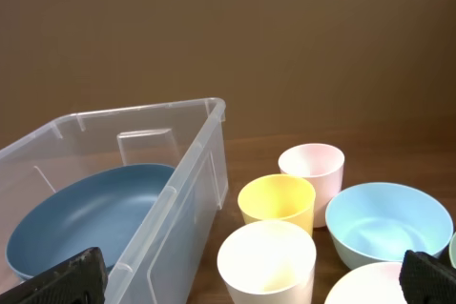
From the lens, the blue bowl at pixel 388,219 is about 0.362 m away.
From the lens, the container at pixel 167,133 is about 0.461 m away.
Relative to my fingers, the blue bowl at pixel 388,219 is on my right.
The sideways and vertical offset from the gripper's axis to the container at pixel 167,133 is 0.143 m to the left and 0.098 m down.
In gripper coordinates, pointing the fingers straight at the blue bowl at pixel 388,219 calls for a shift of 0.148 m to the right and 0.153 m down.
